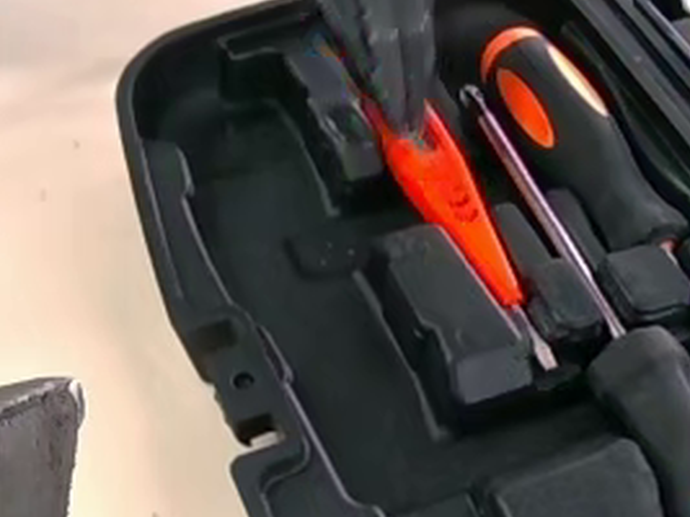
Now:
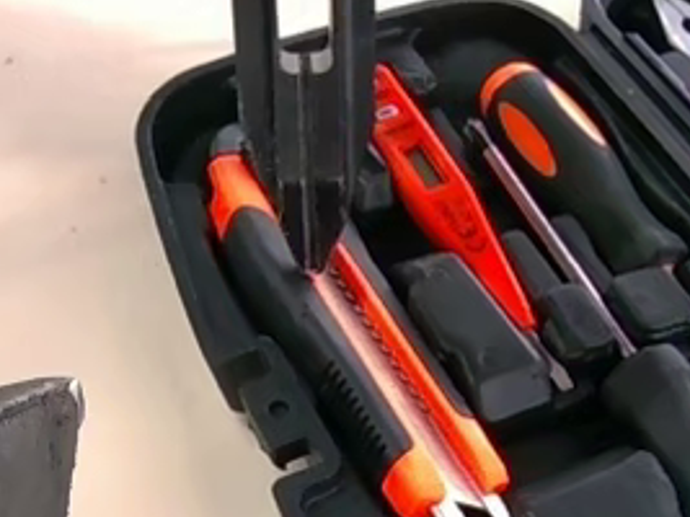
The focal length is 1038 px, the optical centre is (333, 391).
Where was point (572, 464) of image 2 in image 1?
[550, 450]
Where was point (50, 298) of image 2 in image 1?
[20, 263]
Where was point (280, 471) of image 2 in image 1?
[242, 447]
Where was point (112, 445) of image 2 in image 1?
hidden
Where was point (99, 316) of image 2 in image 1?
[69, 283]
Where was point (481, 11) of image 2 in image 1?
out of view
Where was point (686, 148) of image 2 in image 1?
out of view
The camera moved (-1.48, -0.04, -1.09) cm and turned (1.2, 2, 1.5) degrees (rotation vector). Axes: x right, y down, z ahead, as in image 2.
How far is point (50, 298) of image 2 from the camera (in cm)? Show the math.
Match in image 1: (20, 263)
Lens distortion: small
With the camera's turn undone = (20, 263) rotated by (-1.2, -2, -1.5) degrees = (-22, 292)
Disparity in x = -22 - 50 = -72 px
Pixels from centre = -22 - 333 = -355 px
Depth = (focal length × move right - pixels from centre × move ahead) / disparity = (1038 × (-1.48) - (-355) × (-1.09)) / (-72) = (-1536.24 - 386.95) / (-72) = -1923.19 / (-72) = 26.7 cm
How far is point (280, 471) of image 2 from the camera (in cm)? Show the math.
Match in image 1: (242, 447)
Lens distortion: small
With the camera's turn undone = (242, 447) rotated by (-1.2, -2, -1.5) degrees = (207, 472)
Disparity in x = 207 - 280 = -73 px
Pixels from centre = 207 - 333 = -126 px
Depth = (focal length × move right - pixels from centre × move ahead) / disparity = (1038 × (-1.48) - (-126) × (-1.09)) / (-73) = (-1536.24 - 137.34) / (-73) = -1673.58 / (-73) = 22.9 cm
